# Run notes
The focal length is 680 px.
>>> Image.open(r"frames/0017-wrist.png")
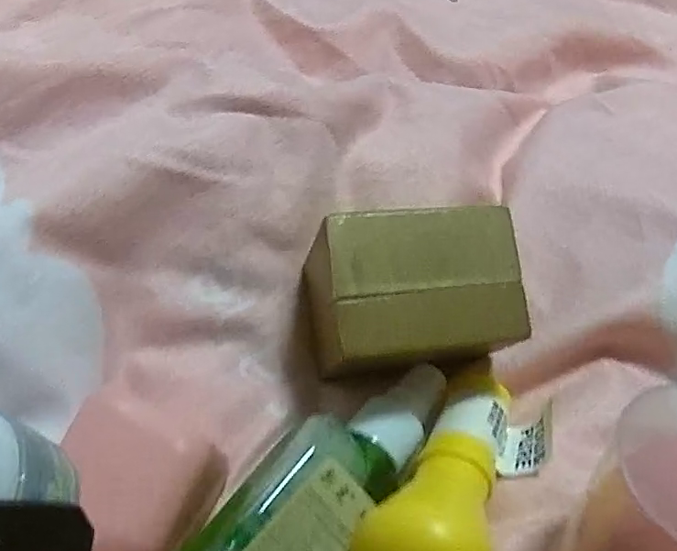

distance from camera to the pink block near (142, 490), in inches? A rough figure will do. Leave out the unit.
7
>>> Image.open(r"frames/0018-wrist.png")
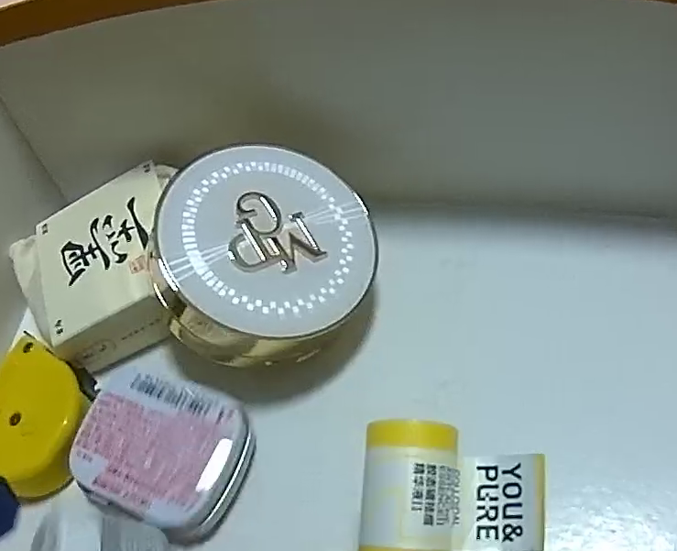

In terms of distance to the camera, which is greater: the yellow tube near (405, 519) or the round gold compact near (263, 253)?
round gold compact
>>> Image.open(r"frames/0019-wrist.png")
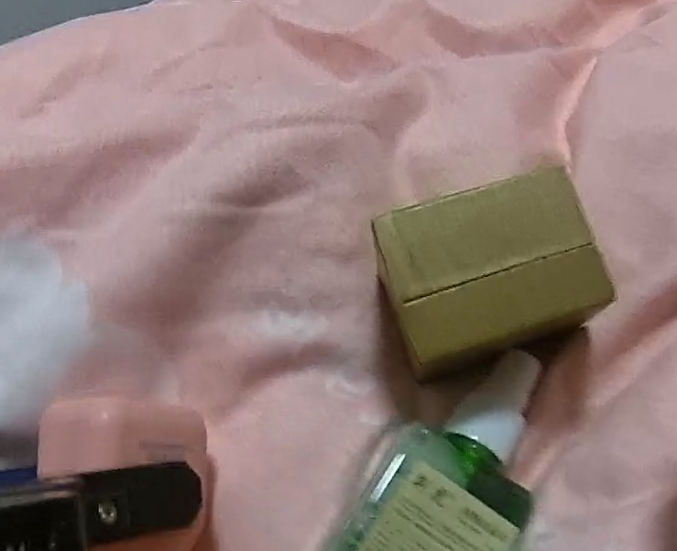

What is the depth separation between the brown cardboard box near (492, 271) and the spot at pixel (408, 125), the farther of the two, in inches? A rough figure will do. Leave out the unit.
3
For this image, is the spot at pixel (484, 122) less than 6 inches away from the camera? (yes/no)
No.
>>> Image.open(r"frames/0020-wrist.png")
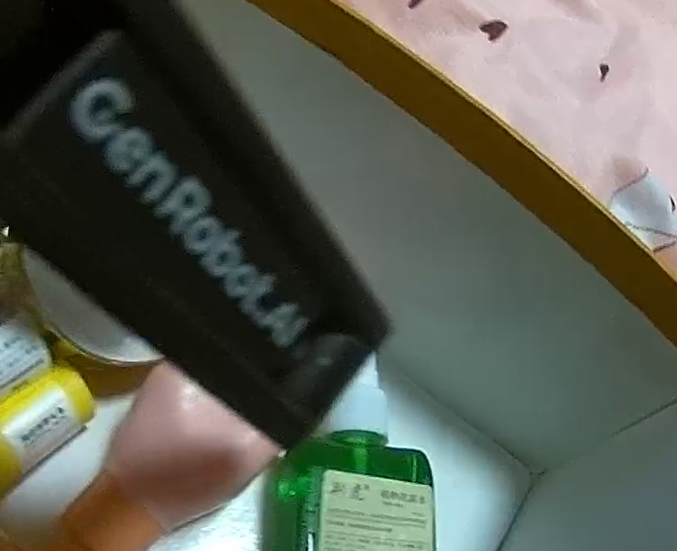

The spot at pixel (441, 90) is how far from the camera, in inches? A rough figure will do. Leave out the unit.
7
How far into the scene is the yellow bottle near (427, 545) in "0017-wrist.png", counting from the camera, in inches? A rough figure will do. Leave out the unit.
6
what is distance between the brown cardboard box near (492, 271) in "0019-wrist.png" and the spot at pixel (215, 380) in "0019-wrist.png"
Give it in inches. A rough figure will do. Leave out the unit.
4
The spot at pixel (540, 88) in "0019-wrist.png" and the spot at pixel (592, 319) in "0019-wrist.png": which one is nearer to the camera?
spot at pixel (592, 319) in "0019-wrist.png"
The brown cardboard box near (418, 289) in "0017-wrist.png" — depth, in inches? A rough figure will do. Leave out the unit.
8
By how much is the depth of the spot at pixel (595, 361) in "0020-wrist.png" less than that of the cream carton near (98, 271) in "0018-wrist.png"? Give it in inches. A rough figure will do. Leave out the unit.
2
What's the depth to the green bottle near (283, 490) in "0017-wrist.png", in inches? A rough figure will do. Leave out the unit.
7
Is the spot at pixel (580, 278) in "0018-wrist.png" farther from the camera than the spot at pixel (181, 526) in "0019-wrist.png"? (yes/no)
Yes.
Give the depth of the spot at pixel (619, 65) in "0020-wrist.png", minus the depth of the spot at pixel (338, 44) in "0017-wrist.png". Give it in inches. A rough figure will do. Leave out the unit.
2
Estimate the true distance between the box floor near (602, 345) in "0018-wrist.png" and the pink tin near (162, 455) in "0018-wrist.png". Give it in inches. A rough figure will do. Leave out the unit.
6
